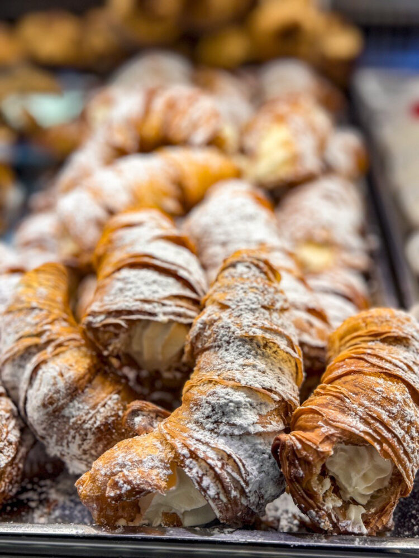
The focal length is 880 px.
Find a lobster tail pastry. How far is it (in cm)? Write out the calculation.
Position in the image: (213, 415)
Opposite edges: (155, 523), (277, 275)
Apparent size = sqrt((277 - 155)**2 + (523 - 275)**2) = 276 px
True size ~ 12.0 cm
Depth = focal length * true size / apparent size = 880 * 12.0 / 276 = 38.3 cm
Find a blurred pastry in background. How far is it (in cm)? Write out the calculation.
Position in the image: (285, 141)
Opposite edges: (257, 182), (314, 101)
Apparent size = sqrt((314 - 257)**2 + (182 - 101)**2) = 99 px
True size ~ 7.5 cm
Depth = focal length * true size / apparent size = 880 * 7.5 / 99 = 66.7 cm
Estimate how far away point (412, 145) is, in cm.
75.0
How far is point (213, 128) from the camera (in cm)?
63.7
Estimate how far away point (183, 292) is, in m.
0.437
